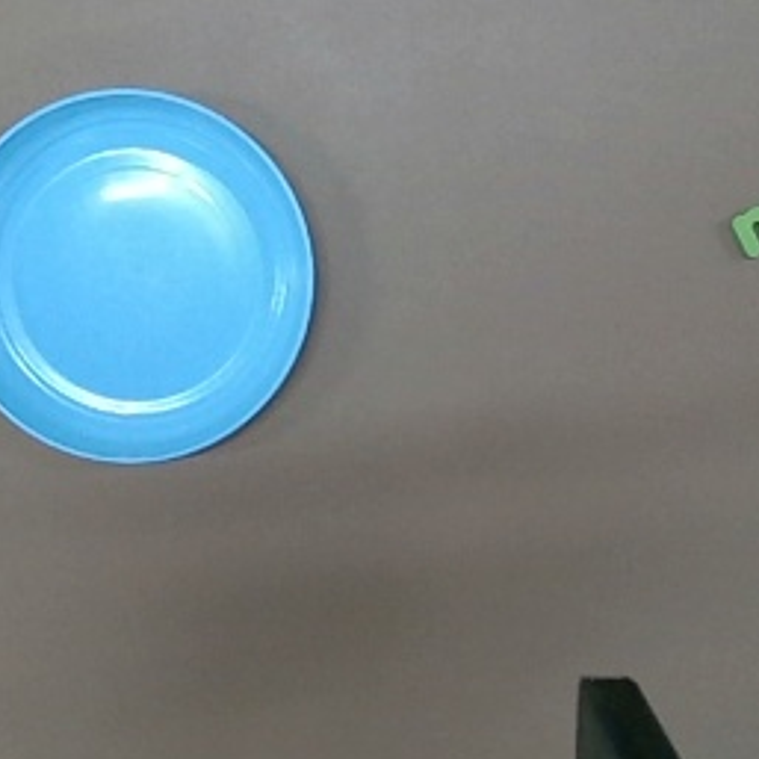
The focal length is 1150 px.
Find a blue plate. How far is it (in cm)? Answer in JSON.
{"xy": [125, 264], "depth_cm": 62.0}
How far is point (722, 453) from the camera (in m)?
0.62
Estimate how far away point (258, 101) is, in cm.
62.0
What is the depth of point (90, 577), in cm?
63.9
